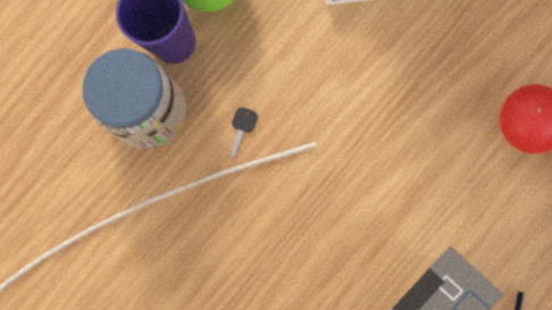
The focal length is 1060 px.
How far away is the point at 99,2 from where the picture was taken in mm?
1179

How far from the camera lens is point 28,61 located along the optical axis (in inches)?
46.36

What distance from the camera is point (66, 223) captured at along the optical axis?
1.138 metres

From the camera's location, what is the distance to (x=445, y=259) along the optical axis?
0.860 m

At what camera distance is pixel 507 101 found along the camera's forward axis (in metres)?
1.052

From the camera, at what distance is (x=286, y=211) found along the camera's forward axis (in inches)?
43.65
